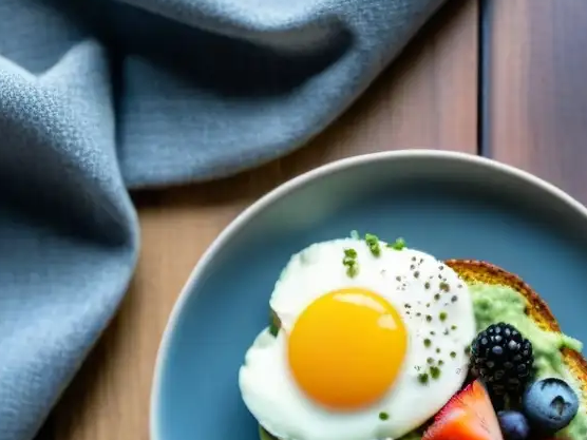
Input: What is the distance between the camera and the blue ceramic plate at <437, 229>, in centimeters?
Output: About 64.7 centimeters.
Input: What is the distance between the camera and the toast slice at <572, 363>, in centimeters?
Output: About 63.6 centimeters.
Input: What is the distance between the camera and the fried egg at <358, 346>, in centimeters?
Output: About 60.5 centimeters.
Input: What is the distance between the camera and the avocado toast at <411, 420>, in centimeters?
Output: About 61.2 centimeters.
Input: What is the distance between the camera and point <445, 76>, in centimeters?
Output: About 65.2 centimeters.
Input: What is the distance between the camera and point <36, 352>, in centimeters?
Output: About 62.0 centimeters.
